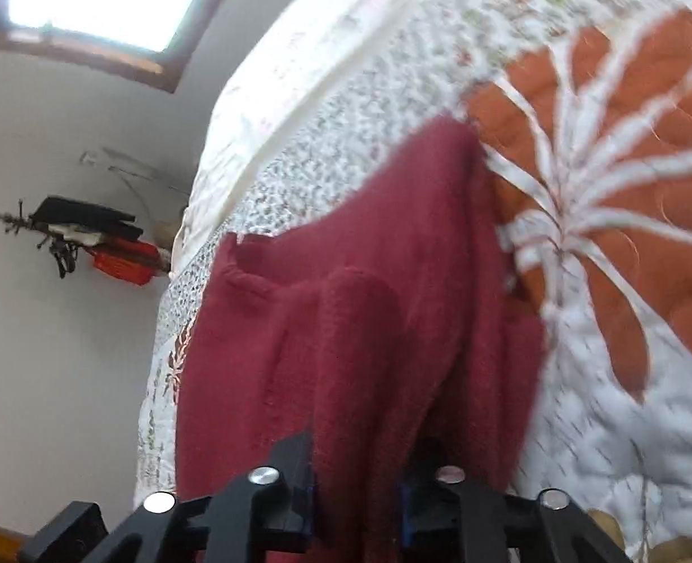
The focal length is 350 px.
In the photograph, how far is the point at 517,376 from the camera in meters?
0.100

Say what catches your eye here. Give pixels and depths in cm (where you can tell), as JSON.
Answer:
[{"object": "loaded coat rack", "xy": [71, 235], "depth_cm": 157.7}, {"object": "quilt", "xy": [663, 444]}]

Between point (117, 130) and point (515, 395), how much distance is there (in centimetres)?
268.0

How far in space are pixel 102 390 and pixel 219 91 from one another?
6.520 ft

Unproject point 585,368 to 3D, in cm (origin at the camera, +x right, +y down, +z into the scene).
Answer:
(7.5, 2.5, 8.6)

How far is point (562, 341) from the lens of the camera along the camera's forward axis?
0.096 metres

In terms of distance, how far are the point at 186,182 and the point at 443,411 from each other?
2855 mm

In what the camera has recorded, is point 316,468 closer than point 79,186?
Yes

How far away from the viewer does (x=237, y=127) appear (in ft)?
2.604

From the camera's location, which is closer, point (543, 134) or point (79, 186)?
point (543, 134)

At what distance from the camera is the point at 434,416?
98 mm

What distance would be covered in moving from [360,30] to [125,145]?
7.915ft

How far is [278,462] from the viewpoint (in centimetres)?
8.3

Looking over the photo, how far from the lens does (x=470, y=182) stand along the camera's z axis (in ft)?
0.453

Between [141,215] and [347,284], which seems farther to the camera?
[141,215]

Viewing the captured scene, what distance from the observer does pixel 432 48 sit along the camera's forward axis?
22.4 cm

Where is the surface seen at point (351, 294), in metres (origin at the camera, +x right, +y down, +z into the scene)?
(0.001, 0.004, 0.095)

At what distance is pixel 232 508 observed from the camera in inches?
2.41
